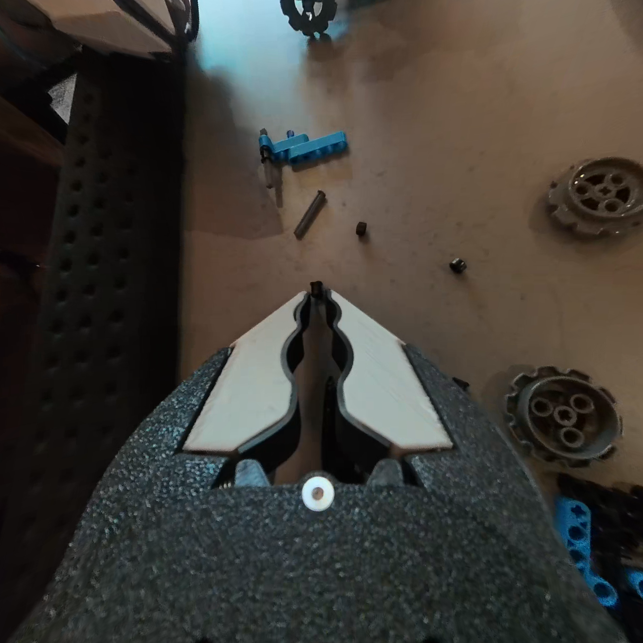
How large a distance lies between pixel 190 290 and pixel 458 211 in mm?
171

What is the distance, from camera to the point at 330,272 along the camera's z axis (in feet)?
0.523

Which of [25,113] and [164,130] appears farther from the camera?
[25,113]

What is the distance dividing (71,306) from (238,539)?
0.660 feet

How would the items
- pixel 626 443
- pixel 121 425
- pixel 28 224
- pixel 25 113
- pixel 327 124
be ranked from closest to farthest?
pixel 626 443 < pixel 121 425 < pixel 327 124 < pixel 28 224 < pixel 25 113

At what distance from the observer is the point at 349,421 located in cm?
7.0

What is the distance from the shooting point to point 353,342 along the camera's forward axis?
0.098 m

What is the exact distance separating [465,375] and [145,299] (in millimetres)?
185

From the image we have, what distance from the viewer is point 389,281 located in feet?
0.490

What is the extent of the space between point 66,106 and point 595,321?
823mm

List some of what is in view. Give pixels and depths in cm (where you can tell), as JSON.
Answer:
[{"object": "grey axle", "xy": [309, 215], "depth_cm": 16.7}, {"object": "small black pin", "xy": [315, 286]}, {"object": "brown table", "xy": [452, 122], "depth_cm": 16.1}, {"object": "blue beam assembly", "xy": [302, 148], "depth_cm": 17.5}]

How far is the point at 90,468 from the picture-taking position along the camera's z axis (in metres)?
0.145

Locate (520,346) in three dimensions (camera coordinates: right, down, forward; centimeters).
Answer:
(9.4, 1.2, 12.7)

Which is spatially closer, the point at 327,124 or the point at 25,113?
the point at 327,124

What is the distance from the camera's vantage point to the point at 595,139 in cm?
13.9

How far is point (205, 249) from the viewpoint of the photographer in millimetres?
185

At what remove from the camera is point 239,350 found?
0.306ft

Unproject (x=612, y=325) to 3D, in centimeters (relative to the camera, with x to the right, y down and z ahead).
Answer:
(12.9, 0.2, 12.0)
